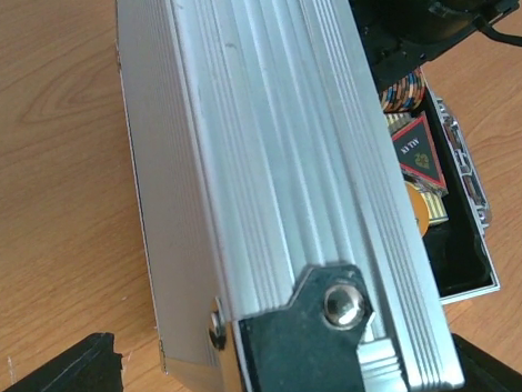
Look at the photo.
The left/right displacement of the dark red-edged triangle relative to the tool tip is 104 millimetres to the right.
In the gripper's forward direction, the gap from the tips to the dark red-edged triangle measures 243 millimetres.
